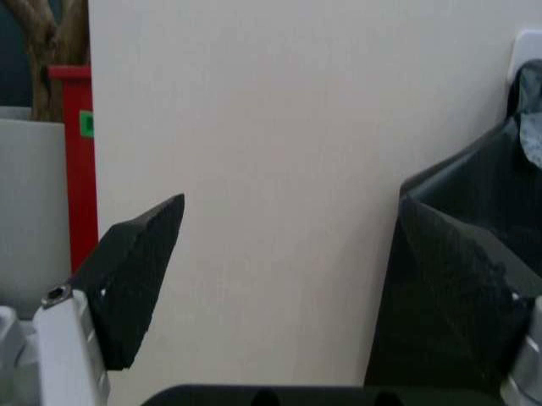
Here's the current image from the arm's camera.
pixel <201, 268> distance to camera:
17.1 inches
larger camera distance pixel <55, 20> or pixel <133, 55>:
pixel <55, 20>
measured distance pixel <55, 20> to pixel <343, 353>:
36.8 inches
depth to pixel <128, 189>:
16.4 inches
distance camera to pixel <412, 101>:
14.6 inches
